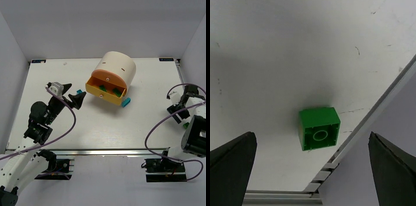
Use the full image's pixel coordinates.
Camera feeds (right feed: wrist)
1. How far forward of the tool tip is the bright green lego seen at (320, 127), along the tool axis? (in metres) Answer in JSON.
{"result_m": 0.028}
